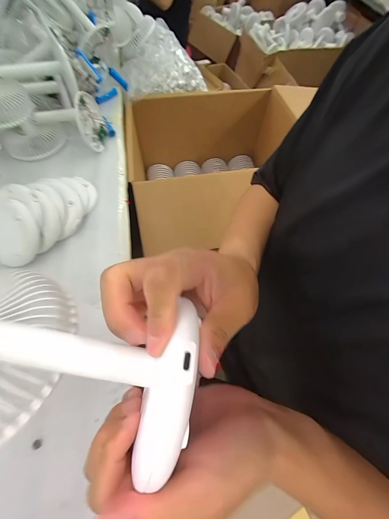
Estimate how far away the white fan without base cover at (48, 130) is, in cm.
51.6
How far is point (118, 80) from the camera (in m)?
0.69
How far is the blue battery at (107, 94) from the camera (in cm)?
62.8
